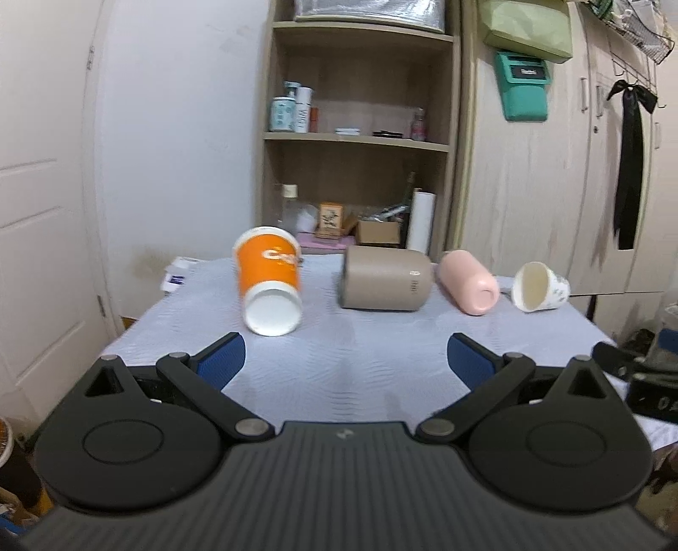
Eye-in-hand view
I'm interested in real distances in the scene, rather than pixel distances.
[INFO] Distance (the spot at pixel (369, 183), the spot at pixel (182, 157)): 0.711 m
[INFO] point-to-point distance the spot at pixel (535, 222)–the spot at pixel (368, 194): 0.535 m
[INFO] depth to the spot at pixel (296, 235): 0.935 m
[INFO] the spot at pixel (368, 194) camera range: 1.019 m
